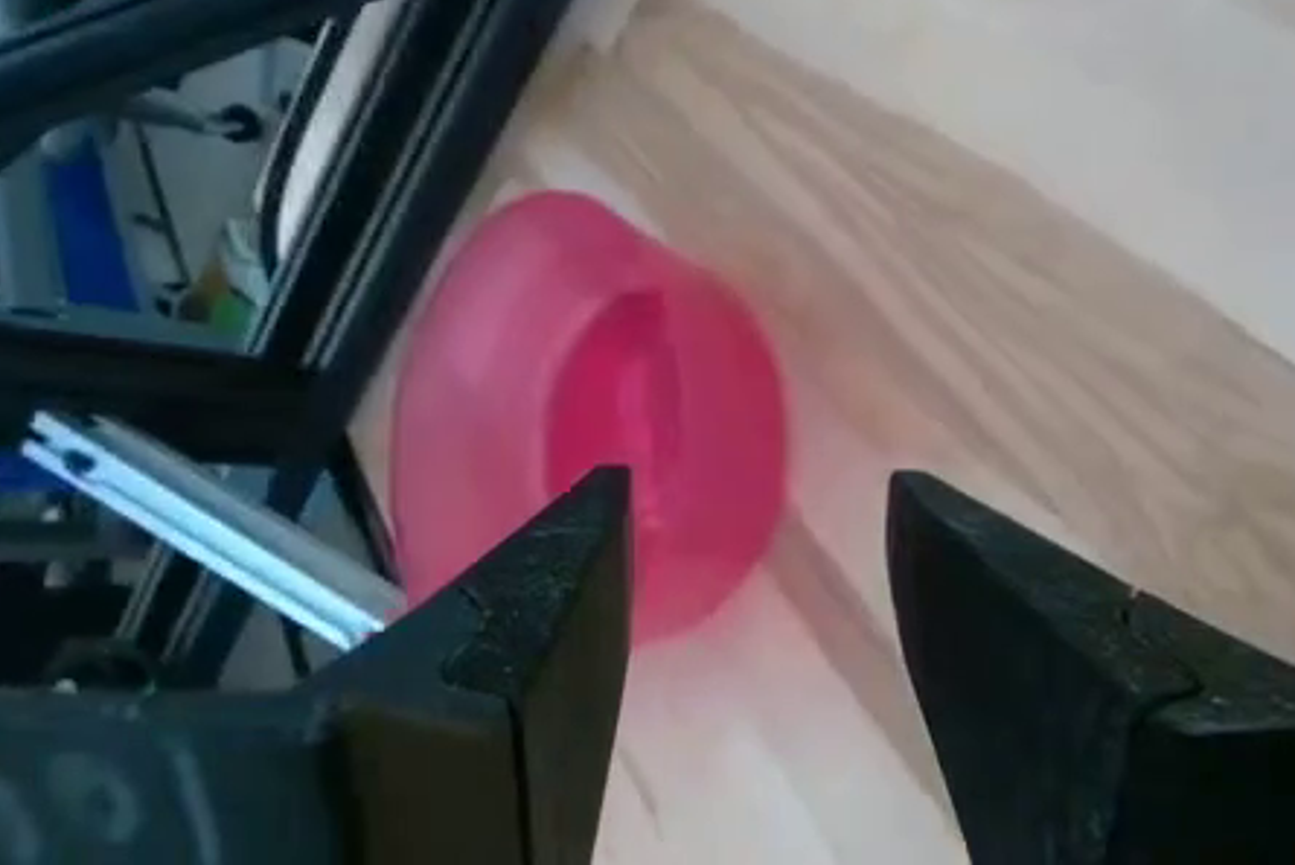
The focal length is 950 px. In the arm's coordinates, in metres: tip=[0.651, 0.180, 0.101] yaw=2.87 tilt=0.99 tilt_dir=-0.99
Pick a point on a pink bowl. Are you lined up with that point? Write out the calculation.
Pink bowl: pixel (589, 409)
Spot straight below the gripper: (1107, 527)
Gap right in the image ~ -0.133 m
Gap up in the image ~ 0.036 m
Image right, in the arm's axes = (cos(yaw), sin(yaw)) = (cos(2.87), sin(2.87)) = (-0.963, 0.268)
Image up, in the arm's axes = (-sin(yaw), cos(yaw)) = (-0.268, -0.963)
Move = gap right * image right + gap up * image up = -0.133 * (-0.963, 0.268) + 0.036 * (-0.268, -0.963) = (0.118, -0.070) m
Target = tip + move = (0.651, 0.180) + (0.118, -0.070) = (0.769, 0.110) m
Distance to move = sqrt(0.118**2 + (-0.070)**2) = 0.137 m
Lined up (within 0.02 m)? 0.137 >= 0.02, so no
